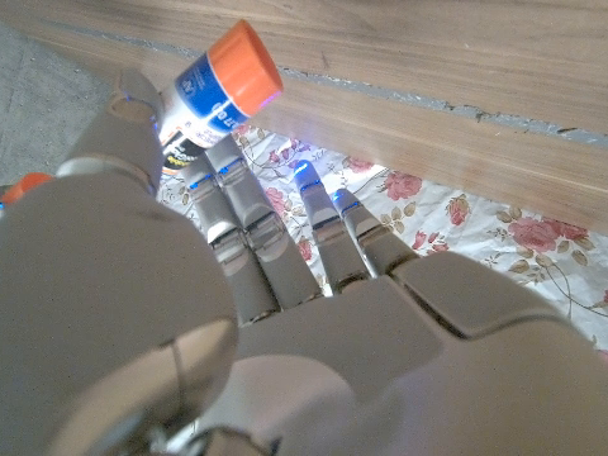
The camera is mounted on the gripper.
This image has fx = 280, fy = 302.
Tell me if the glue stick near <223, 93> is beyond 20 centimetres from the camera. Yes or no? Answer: No.
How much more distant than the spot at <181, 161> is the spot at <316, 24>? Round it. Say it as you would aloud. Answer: Nine centimetres.
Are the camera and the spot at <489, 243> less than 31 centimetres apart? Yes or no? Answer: No.
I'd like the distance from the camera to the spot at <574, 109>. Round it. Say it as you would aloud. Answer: Nineteen centimetres.
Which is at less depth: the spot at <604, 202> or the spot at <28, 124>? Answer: The spot at <604, 202>.
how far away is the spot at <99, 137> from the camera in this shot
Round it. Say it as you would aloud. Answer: Eight centimetres.
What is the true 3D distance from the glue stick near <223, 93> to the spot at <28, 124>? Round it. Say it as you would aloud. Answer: Eighty-three centimetres.
